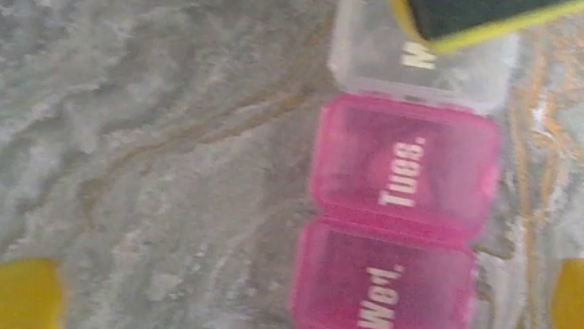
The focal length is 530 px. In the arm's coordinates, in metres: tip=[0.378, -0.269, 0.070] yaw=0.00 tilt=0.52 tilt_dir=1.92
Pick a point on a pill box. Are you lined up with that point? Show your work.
Pill box: pixel (406, 227)
Spot straight below the gripper: (330, 247)
Error right in the picture ≈ 0.017 m
Error up in the picture ≈ 0.006 m
Picture right, in the arm's axes = (cos(yaw), sin(yaw)) = (cos(0.00), sin(0.00)) = (1.000, 0.000)
Picture up, in the arm's axes = (-sin(yaw), cos(yaw)) = (0.000, 1.000)
Move = error right × picture right + error up × picture up = 0.017 × (1.000, 0.000) + 0.006 × (0.000, 1.000) = (0.017, 0.006) m
Target = tip + move = (0.378, -0.269) + (0.017, 0.006) = (0.395, -0.263) m
Distance to move = √(0.017² + 0.006²) = 0.018 m
Lined up (within 0.02 m)? 0.018 < 0.02, so yes
